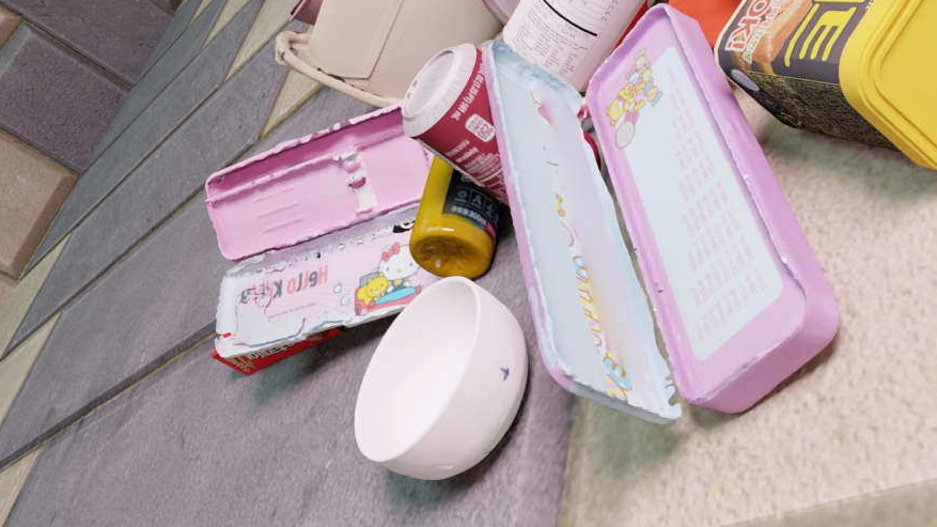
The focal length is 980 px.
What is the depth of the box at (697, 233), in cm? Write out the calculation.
Edge pixels: (615, 50), (776, 386)
Real size ≈ 16.8 cm
Apparent size = √((776 − 615)² + (386 − 50)²) = 373 px
Distance from the camera = focal length × real size / apparent size = 980 × 16.8 / 373 = 44.1 cm
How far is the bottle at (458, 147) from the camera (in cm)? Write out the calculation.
Edge pixels: (447, 48), (461, 277)
Real size ≈ 15.6 cm
Apparent size = √((461 − 447)² + (277 − 48)²) = 229 px
Distance from the camera = focal length × real size / apparent size = 980 × 15.6 / 229 = 66.8 cm
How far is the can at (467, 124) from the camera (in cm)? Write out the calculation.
Edge pixels: (401, 111), (580, 97)
Real size ≈ 10.4 cm
Apparent size = √((580 − 401)² + (111 − 97)²) = 180 px
Distance from the camera = focal length × real size / apparent size = 980 × 10.4 / 180 = 56.6 cm
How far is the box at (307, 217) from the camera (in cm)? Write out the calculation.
Edge pixels: (210, 217), (432, 156)
Real size ≈ 16.9 cm
Apparent size = √((432 − 210)² + (217 − 156)²) = 230 px
Distance from the camera = focal length × real size / apparent size = 980 × 16.9 / 230 = 72.0 cm
